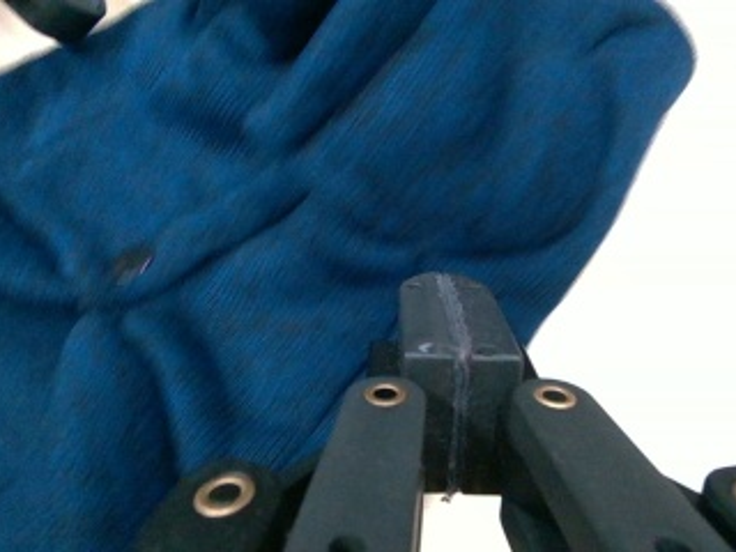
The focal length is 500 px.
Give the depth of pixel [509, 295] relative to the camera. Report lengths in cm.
14 cm.
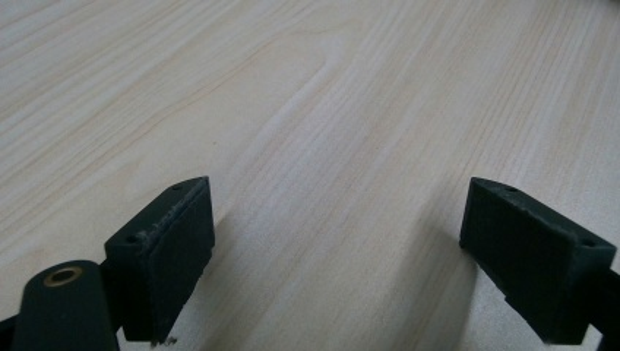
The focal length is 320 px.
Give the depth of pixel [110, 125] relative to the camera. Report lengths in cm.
13 cm.
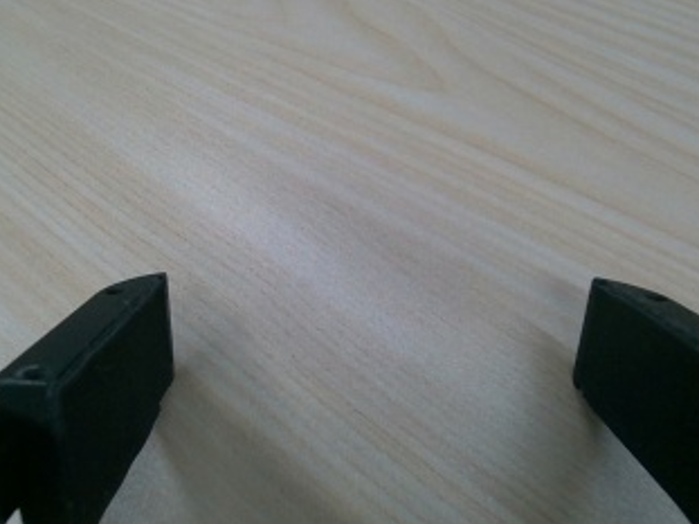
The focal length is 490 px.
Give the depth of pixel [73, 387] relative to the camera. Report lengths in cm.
6 cm.
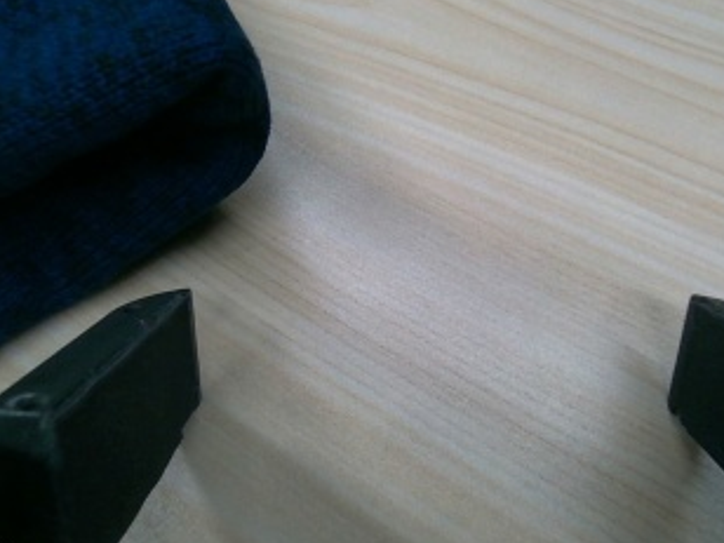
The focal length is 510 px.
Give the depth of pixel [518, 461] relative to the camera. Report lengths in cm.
9 cm.
